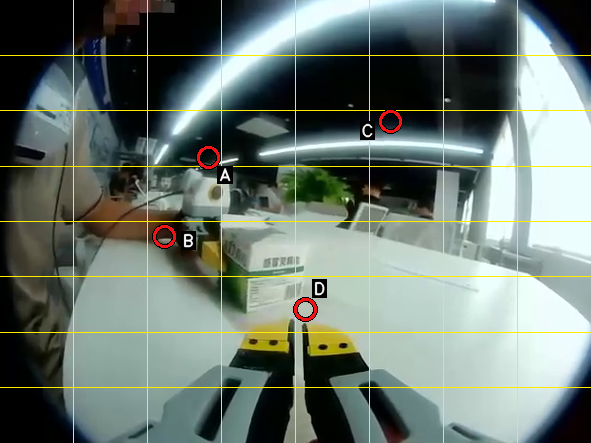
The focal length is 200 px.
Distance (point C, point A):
446.2 centimetres.
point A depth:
455.7 centimetres.
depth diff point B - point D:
12.9 centimetres.
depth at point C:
283.4 centimetres.
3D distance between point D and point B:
33.4 centimetres.
